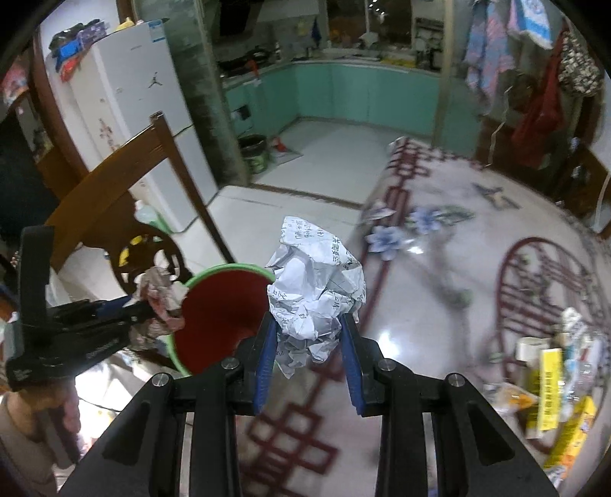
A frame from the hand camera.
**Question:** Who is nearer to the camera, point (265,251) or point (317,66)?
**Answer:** point (265,251)

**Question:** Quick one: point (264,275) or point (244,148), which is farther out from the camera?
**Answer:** point (244,148)

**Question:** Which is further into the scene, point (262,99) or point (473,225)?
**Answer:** point (262,99)

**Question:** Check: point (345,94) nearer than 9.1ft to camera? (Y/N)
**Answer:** Y

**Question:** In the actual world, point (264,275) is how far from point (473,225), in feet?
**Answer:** 1.3

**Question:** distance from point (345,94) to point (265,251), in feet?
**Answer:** 6.3

